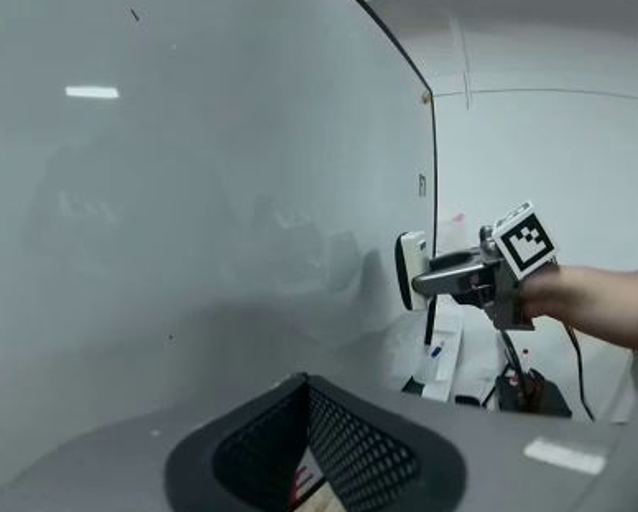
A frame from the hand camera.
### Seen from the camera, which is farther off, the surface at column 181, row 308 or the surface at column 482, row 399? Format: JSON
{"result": "surface at column 482, row 399"}

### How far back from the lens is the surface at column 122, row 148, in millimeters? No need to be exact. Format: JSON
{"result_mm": 130}

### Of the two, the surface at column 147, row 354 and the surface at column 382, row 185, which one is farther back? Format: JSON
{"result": "surface at column 382, row 185"}

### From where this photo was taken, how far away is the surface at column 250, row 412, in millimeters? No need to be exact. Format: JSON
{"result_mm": 77}

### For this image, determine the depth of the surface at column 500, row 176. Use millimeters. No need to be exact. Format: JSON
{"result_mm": 1267}

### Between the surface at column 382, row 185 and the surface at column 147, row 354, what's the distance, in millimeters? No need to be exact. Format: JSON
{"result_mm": 416}

